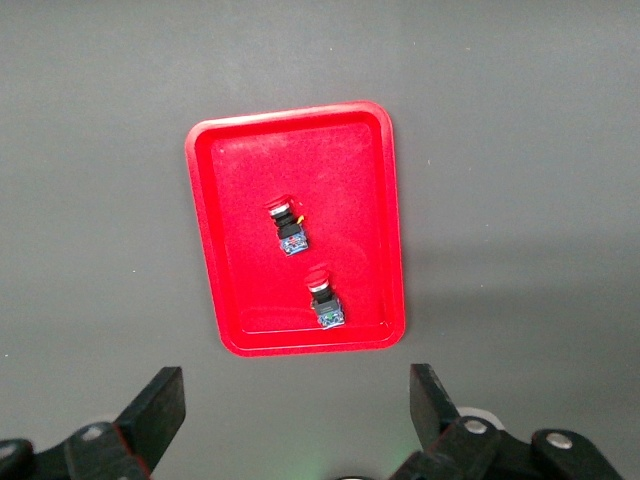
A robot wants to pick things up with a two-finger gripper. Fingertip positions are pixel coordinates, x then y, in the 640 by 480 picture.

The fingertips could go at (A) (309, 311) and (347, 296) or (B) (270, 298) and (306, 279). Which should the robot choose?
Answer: A

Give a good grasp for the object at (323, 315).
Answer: [[306, 306], [344, 293]]

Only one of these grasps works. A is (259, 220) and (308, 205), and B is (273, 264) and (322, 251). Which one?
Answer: A

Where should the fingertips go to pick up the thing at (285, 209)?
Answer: [[271, 232], [307, 218]]

